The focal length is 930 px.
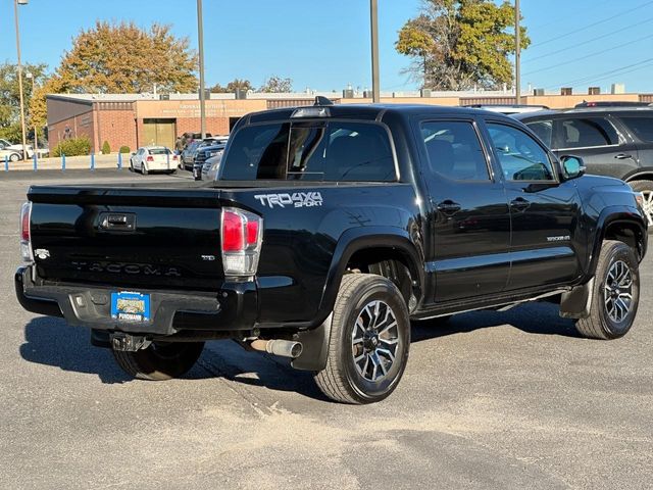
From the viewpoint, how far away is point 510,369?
273 inches

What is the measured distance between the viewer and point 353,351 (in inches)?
230

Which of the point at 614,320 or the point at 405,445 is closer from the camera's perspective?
the point at 405,445

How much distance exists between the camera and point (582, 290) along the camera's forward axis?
7.75 meters

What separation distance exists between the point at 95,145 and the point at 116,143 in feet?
5.15

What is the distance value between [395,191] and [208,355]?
2341 mm

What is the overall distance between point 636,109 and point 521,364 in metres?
8.82

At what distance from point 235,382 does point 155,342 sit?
2.86 ft

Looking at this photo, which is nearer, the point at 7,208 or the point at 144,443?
the point at 144,443

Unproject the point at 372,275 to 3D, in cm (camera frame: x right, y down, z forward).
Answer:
(30, 20, 605)

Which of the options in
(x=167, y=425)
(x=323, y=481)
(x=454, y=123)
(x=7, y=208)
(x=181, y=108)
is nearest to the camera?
(x=323, y=481)

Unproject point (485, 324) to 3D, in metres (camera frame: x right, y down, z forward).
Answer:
(1.48, 0.74, 8.70)

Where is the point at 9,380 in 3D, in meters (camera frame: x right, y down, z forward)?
(-2.29, 0.98, 6.74)

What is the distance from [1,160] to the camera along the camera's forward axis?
212 ft

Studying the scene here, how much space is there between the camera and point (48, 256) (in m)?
5.85

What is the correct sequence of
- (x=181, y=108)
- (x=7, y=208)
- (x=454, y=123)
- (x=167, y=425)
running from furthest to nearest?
(x=181, y=108) → (x=7, y=208) → (x=454, y=123) → (x=167, y=425)

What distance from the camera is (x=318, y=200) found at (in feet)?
18.2

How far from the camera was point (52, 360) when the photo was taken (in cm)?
737

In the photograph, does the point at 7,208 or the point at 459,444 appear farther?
the point at 7,208

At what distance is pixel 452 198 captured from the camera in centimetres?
650

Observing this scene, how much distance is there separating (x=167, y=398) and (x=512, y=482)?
262cm

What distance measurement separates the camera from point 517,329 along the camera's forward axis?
8461 millimetres

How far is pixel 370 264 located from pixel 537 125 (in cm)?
842
